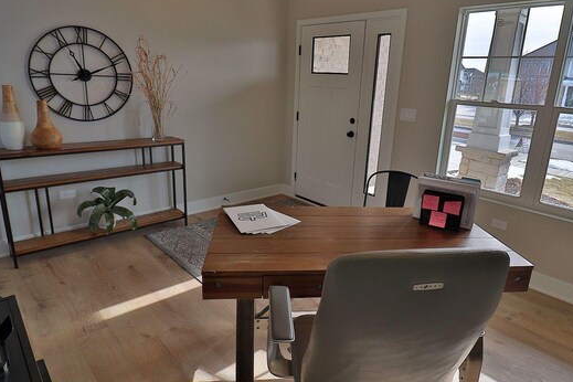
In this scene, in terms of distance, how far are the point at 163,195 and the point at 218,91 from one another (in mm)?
1116

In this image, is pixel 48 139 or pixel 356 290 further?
pixel 48 139

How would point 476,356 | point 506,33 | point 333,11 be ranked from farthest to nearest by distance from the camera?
point 333,11 > point 506,33 > point 476,356

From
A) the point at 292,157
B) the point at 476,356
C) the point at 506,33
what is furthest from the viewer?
the point at 292,157

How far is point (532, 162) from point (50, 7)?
3.42m

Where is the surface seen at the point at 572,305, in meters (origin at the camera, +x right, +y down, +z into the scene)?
(1.83, 0.73, 2.16)

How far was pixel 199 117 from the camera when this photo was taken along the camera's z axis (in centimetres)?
341

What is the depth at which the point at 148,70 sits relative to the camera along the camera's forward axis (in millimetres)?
3019

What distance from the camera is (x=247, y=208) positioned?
1.63 metres

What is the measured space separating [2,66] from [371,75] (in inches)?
107

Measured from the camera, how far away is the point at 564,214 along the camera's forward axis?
2.15 m

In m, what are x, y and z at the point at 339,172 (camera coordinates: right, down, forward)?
(0.55, -0.19, 3.60)

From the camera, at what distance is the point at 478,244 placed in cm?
135

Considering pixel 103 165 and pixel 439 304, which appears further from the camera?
pixel 103 165

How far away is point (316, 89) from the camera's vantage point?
12.0 feet

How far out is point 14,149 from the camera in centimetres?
243

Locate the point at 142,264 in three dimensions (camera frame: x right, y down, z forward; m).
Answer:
(-0.99, 0.51, 2.57)

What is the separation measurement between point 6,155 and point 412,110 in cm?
286

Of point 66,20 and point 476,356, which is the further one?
point 66,20

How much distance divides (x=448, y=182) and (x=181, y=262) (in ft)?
6.25

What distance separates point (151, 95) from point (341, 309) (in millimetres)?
2727

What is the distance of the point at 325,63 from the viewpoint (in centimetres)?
355

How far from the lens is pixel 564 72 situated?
206 cm
